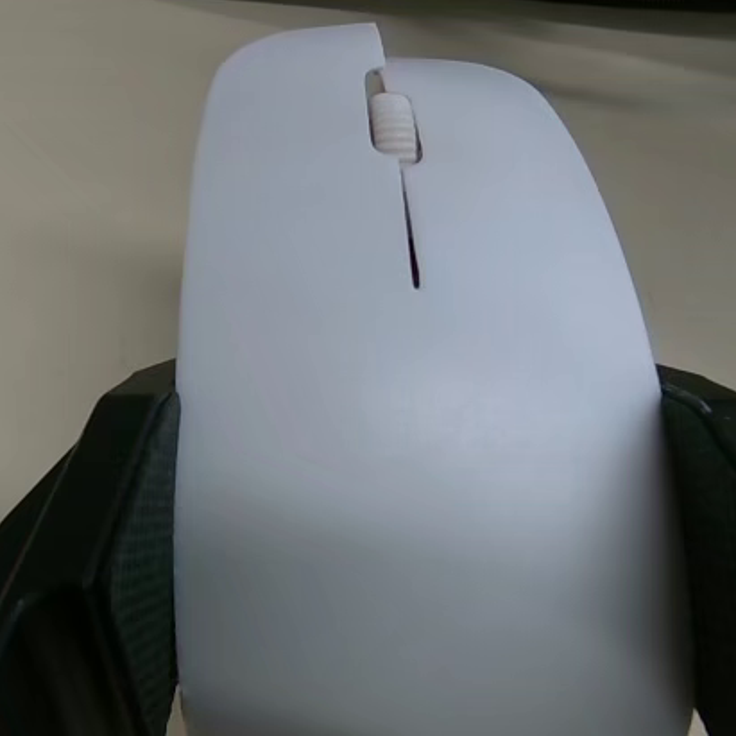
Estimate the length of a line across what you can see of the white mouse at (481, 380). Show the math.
Physical size ~ 5.5 cm
Endpoints: (178, 380), (656, 380)
Size in the image = 656 - 178 = 478 px
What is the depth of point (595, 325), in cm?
8.3
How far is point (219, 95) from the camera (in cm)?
11.1
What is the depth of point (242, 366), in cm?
7.9
